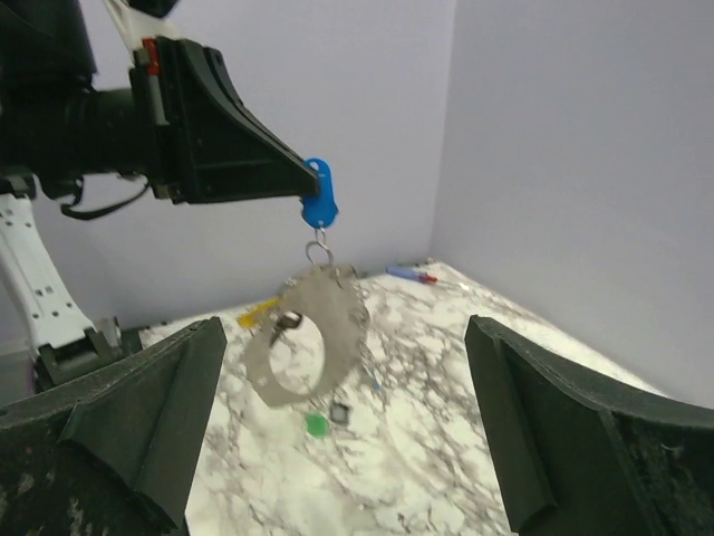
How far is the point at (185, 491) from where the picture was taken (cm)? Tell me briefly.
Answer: Maybe 11.6 centimetres.
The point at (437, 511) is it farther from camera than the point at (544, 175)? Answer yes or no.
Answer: no
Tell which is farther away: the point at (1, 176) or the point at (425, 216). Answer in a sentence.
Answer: My answer is the point at (425, 216).
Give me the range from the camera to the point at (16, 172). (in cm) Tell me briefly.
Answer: Around 32.8 centimetres.
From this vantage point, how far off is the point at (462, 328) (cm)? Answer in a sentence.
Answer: It's roughly 83.8 centimetres from the lens.
